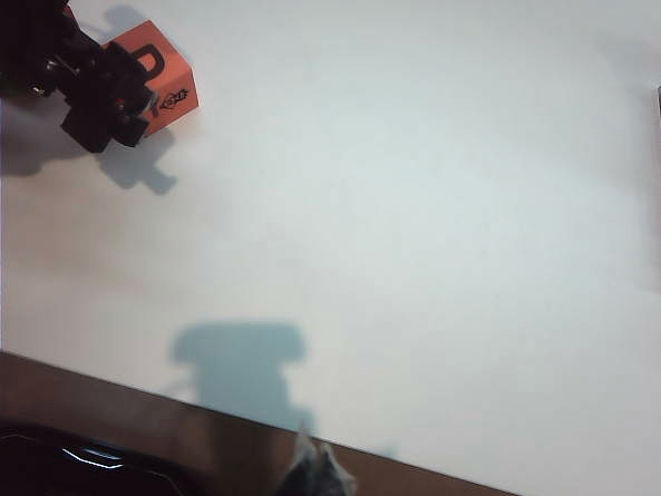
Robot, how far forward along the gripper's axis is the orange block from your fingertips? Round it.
32 cm
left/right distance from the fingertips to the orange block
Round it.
14 cm to the left
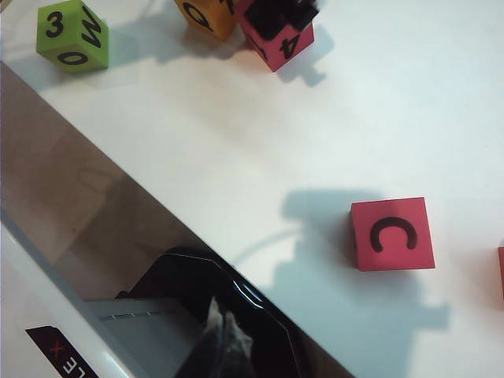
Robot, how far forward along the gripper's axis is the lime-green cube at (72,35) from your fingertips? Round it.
32 cm
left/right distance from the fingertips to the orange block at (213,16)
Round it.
4 cm to the left
